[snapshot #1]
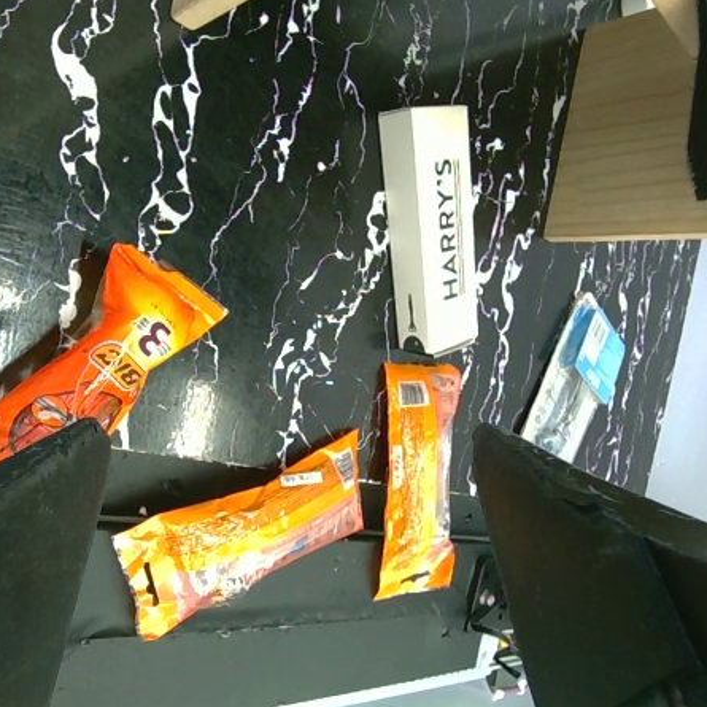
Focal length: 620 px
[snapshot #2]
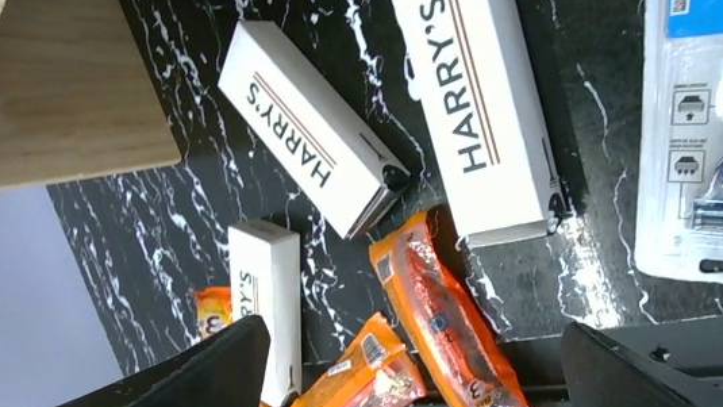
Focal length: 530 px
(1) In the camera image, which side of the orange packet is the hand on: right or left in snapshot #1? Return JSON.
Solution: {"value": "right"}
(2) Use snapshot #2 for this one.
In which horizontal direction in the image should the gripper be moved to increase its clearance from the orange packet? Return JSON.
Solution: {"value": "left"}
